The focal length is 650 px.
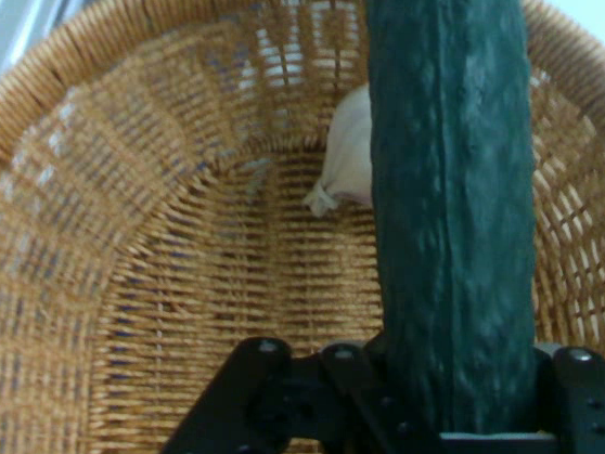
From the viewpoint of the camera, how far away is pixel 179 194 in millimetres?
291

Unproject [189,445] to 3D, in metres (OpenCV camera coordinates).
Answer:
(-0.018, 0.035, 0.105)

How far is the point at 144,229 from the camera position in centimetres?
28.7

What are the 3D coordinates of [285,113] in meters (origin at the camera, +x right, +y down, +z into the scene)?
(-0.007, -0.051, 0.290)

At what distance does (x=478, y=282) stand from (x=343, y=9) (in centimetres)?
17.5

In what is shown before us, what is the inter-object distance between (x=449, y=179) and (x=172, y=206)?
0.191 metres

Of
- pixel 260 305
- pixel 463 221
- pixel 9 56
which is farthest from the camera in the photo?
pixel 9 56

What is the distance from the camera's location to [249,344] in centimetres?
14.1

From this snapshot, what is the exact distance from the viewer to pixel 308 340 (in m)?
0.266

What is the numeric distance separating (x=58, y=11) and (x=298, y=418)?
0.280 m

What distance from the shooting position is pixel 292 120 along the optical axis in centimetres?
29.1

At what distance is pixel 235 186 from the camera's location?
0.292 m

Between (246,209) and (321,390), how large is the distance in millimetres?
166

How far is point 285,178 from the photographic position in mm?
291

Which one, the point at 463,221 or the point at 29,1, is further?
the point at 29,1

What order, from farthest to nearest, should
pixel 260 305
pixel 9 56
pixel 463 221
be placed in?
pixel 9 56 > pixel 260 305 > pixel 463 221

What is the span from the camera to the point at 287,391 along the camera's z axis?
0.132 m

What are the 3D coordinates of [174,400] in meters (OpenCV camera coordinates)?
(-0.051, 0.069, 0.266)

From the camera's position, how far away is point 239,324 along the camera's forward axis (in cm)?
27.3

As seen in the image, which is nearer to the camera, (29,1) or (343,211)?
(343,211)

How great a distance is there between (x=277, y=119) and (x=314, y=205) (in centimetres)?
4.3

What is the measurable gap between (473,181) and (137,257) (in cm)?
19.7
